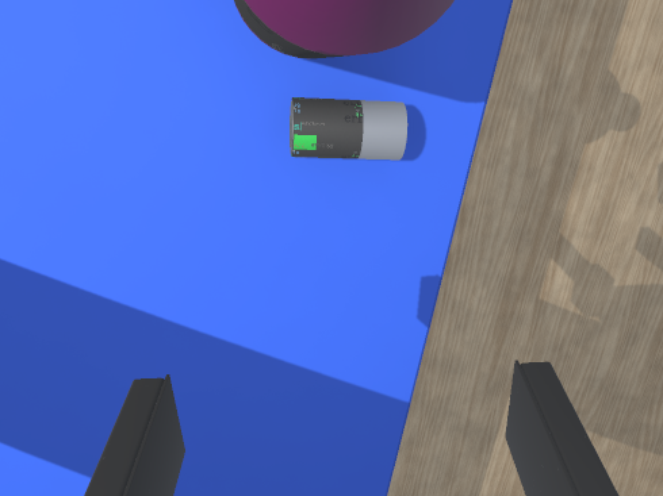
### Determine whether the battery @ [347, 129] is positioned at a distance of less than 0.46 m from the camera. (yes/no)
Yes

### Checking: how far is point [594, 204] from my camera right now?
1.082 m

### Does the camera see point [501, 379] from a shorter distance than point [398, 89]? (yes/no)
No

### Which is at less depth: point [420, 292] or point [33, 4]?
Point [33, 4]

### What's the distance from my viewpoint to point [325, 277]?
0.311 m

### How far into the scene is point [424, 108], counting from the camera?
0.294 m

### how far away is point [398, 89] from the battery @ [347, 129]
0.041 m

